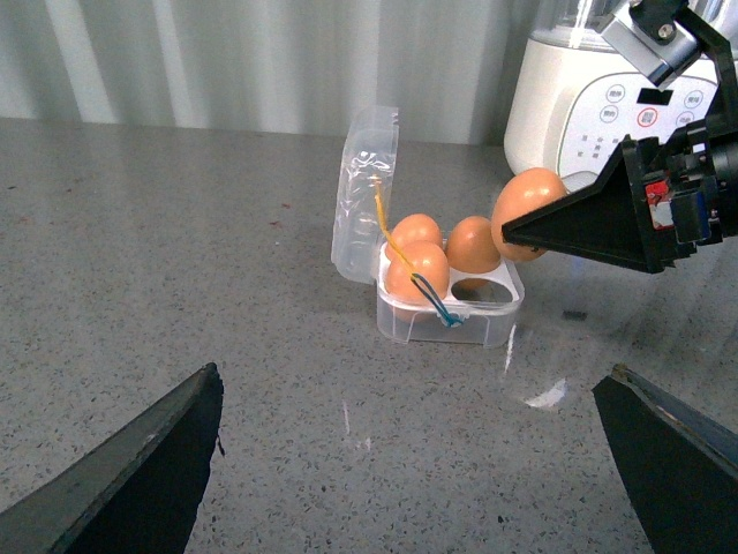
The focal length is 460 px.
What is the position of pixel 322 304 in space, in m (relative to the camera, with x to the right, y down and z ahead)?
(-0.035, 0.015, 0.353)

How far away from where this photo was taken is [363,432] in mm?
253

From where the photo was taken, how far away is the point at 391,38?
67.7 cm

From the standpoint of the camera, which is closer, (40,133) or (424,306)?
(424,306)

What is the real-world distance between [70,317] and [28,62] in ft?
2.010

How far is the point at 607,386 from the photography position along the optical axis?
99 millimetres

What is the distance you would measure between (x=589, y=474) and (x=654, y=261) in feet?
0.374

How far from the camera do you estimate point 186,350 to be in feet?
0.991

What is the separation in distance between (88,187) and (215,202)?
0.156 m

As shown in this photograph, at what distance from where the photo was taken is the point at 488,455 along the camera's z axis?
0.245 metres

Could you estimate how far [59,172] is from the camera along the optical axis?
1.831 feet

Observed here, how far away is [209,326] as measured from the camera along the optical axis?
324 mm

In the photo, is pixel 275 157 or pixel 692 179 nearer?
pixel 692 179

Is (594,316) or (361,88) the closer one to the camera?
(594,316)

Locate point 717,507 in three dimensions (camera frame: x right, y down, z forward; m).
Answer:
(0.055, 0.035, 0.072)

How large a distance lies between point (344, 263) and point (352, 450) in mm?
114

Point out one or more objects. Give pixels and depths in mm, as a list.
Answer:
- box (461, 330): 311 mm

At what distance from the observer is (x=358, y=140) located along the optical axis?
0.263m
